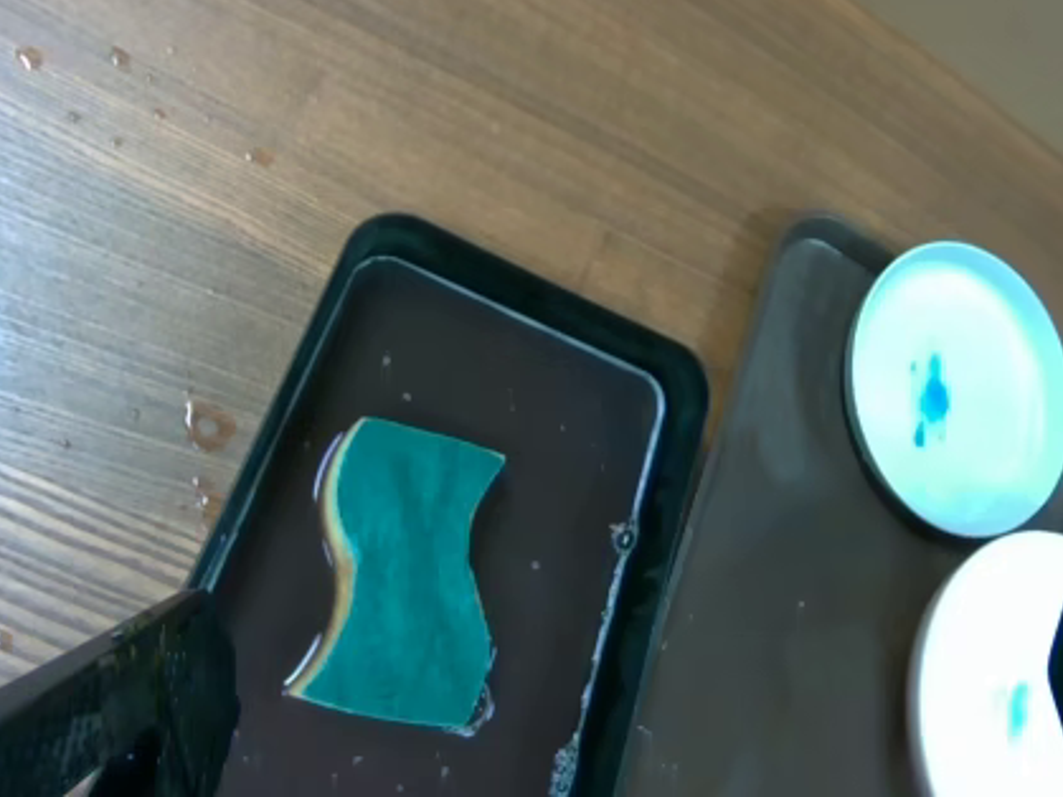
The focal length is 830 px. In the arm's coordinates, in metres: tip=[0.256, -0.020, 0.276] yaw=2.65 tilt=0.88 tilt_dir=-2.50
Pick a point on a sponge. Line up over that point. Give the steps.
Sponge: at (397, 668)
Where the gripper would land: (333, 616)
Offset right in the picture ~ 0.026 m
Offset up in the picture ~ -0.019 m
Picture right, in the arm's axes = (cos(yaw), sin(yaw)) = (cos(2.65), sin(2.65)) = (-0.882, 0.472)
Picture up, in the arm's axes = (-sin(yaw), cos(yaw)) = (-0.472, -0.882)
Move = offset right * picture right + offset up * picture up = 0.026 * (-0.882, 0.472) + (-0.019) * (-0.472, -0.882) = (-0.014, 0.029) m
New position = tip + move = (0.256, -0.020) + (-0.014, 0.029) = (0.242, 0.009) m
Length of the move = sqrt((-0.014)**2 + 0.029**2) = 0.032 m
Lined up to begin with (within 0.02 m)? 0.032 >= 0.02, so no
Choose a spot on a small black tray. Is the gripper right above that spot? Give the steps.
Small black tray: at (452, 349)
Where the gripper would land: (333, 616)
Offset right in the picture ~ 0.044 m
Offset up in the picture ~ 0.121 m
Picture right, in the arm's axes = (cos(yaw), sin(yaw)) = (cos(2.65), sin(2.65)) = (-0.882, 0.472)
Picture up, in the arm's axes = (-sin(yaw), cos(yaw)) = (-0.472, -0.882)
Move = offset right * picture right + offset up * picture up = 0.044 * (-0.882, 0.472) + 0.121 * (-0.472, -0.882) = (-0.096, -0.086) m
New position = tip + move = (0.256, -0.020) + (-0.096, -0.086) = (0.160, -0.106) m
Length of the move = sqrt((-0.096)**2 + (-0.086)**2) = 0.129 m
Lined up (within 0.02 m)? 0.129 >= 0.02, so no
